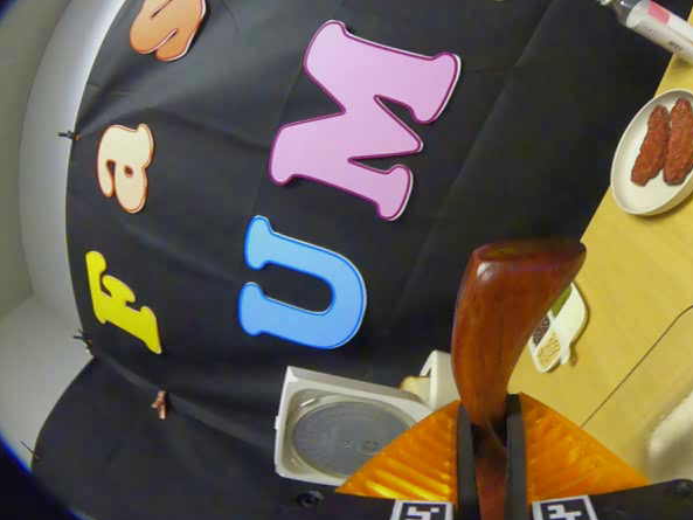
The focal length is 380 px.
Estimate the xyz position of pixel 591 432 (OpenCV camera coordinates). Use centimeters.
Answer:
(28.5, 26.7, 35.9)

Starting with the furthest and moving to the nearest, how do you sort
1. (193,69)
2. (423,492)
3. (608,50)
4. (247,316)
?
(247,316), (193,69), (608,50), (423,492)

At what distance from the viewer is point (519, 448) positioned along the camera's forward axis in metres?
0.088

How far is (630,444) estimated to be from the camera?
0.278 m

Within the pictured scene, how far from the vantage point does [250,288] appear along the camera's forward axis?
2.871ft

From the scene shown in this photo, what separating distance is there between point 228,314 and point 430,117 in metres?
0.694

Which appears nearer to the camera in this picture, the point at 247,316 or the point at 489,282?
the point at 489,282

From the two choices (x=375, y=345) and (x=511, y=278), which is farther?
(x=375, y=345)

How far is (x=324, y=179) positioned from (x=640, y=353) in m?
0.629

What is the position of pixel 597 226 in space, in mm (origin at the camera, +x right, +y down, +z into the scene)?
(394, -58, 497)

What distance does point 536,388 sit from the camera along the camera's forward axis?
1.809 feet

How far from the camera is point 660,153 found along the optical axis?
339mm

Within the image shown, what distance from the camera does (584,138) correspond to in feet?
1.758

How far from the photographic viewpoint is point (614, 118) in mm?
500

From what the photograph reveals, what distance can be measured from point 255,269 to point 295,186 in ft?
0.799

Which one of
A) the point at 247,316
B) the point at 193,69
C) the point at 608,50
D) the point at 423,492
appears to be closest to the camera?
the point at 423,492

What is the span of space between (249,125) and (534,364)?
76.4 cm

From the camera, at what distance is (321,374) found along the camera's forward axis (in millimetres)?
484

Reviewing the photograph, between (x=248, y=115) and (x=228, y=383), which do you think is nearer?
(x=248, y=115)

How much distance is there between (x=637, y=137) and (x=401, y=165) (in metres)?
0.416

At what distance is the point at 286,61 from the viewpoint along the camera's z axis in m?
0.642

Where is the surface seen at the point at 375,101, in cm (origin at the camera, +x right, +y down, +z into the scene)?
(3.5, -32.2, 62.7)

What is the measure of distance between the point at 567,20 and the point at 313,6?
1.595ft
